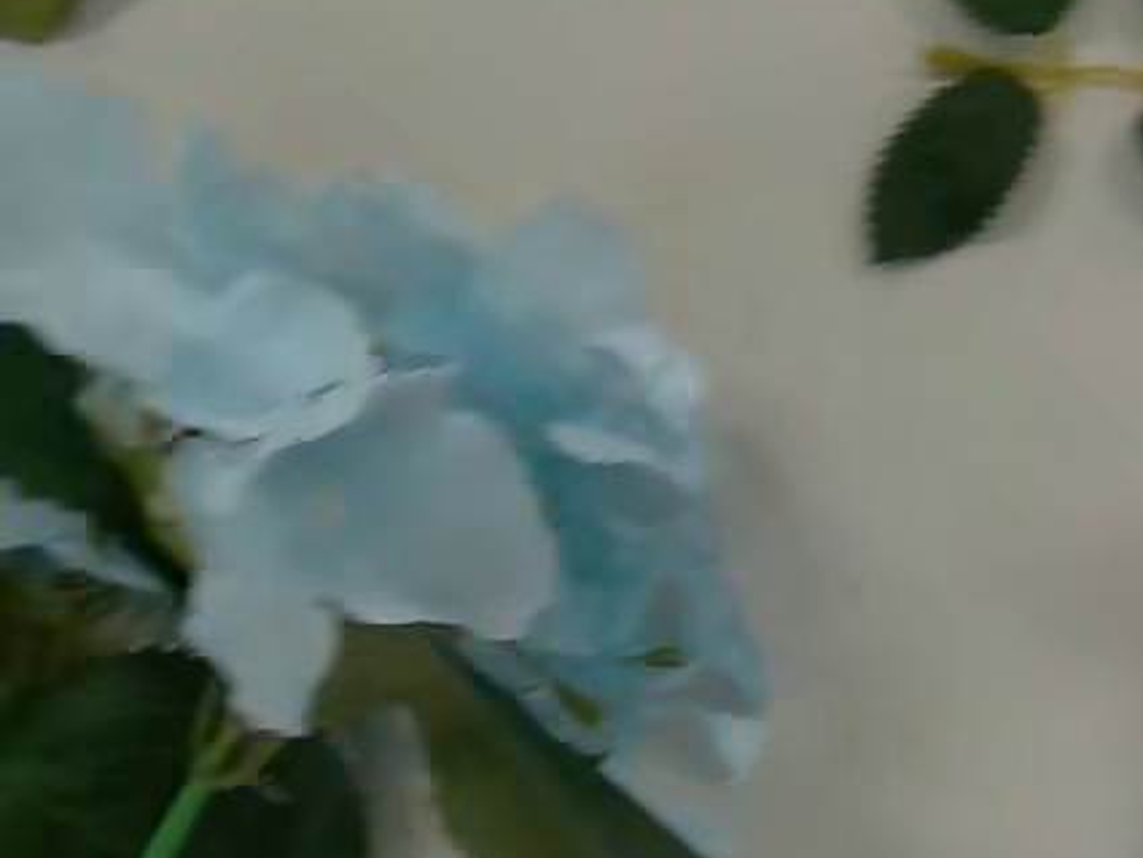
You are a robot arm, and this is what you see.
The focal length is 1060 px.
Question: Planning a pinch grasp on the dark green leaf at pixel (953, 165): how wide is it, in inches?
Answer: Approx. 1.0 inches.

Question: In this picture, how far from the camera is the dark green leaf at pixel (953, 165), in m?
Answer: Approx. 0.219 metres.

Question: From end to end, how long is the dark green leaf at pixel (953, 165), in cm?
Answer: Approx. 4.4 centimetres.

